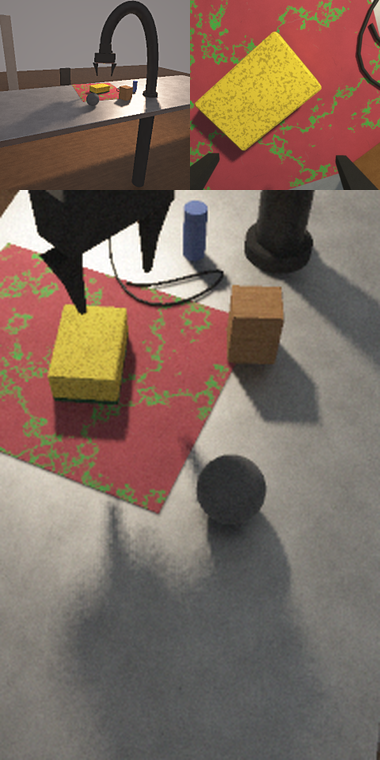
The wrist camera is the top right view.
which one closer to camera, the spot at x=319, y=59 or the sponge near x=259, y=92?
The sponge near x=259, y=92.

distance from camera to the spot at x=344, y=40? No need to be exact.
21 centimetres.

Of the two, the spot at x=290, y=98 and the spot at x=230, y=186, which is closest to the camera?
The spot at x=290, y=98.

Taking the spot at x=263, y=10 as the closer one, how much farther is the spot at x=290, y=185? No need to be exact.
6 centimetres.

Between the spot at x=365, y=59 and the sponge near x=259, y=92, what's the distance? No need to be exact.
13 centimetres.

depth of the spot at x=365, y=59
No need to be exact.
22 centimetres.

